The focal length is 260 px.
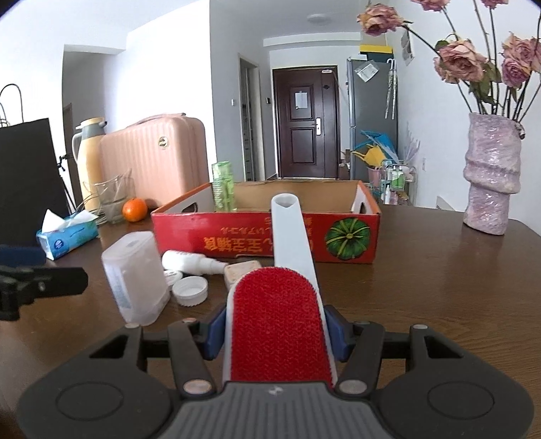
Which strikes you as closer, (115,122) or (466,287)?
(466,287)

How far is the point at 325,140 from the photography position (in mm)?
4614

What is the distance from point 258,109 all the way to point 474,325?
4281 millimetres

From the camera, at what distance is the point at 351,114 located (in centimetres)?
278.5

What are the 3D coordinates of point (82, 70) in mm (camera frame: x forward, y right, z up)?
(3016, -3075, 2571)

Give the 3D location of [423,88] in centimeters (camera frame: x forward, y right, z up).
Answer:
(149.1, 107.2, 97.3)

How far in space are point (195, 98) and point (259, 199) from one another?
267.7 cm

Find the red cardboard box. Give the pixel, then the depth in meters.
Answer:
(265, 235), 0.352 meters

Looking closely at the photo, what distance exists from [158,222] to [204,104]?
2.746 metres

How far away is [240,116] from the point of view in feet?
11.392

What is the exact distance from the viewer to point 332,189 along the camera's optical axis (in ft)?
1.764

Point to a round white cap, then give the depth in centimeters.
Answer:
[190,290], 27.9 centimeters

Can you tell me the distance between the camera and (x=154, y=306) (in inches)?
9.98

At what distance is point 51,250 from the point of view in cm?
40.2

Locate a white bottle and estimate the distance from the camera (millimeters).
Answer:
[193,262], 326 millimeters

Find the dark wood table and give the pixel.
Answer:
[435, 275]

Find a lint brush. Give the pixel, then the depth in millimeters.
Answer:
(281, 310), 120 millimeters

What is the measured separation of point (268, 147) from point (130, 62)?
2.679m

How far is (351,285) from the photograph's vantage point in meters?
0.293

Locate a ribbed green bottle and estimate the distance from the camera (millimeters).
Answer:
[224, 186], 402 millimeters

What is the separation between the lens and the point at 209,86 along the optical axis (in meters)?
2.640

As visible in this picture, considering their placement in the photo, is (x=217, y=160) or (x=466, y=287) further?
(x=217, y=160)
